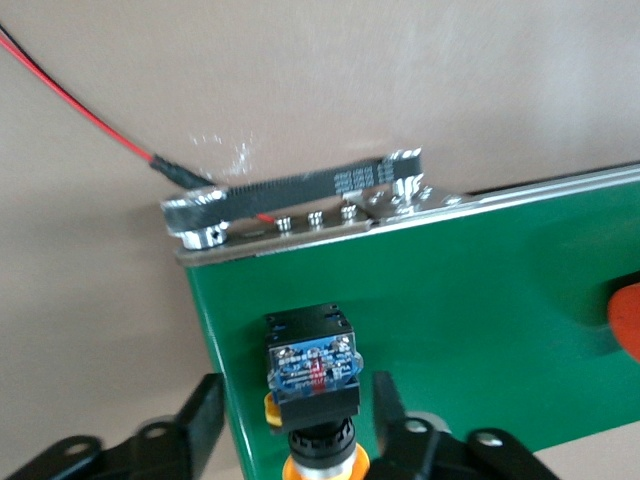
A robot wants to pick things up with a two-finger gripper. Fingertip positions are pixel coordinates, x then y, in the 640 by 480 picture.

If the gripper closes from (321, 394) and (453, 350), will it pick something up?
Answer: No

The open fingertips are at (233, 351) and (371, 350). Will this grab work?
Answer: Yes

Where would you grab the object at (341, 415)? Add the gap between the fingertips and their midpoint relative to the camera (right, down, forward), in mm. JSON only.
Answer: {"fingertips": [[232, 377], [371, 337]], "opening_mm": 62, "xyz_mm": [-8, 49, 166]}

